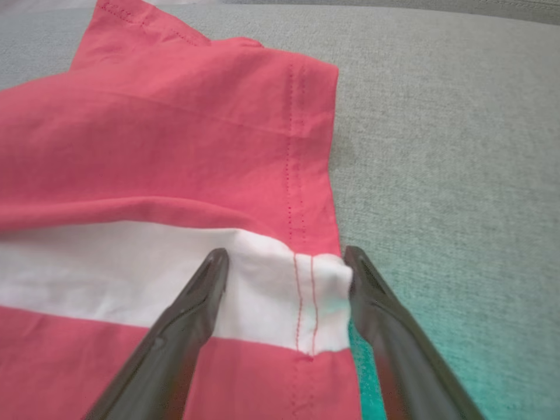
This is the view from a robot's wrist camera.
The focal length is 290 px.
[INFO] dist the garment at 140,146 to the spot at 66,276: 52 millimetres
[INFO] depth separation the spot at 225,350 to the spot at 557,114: 58 millimetres
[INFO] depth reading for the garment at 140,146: 109 millimetres
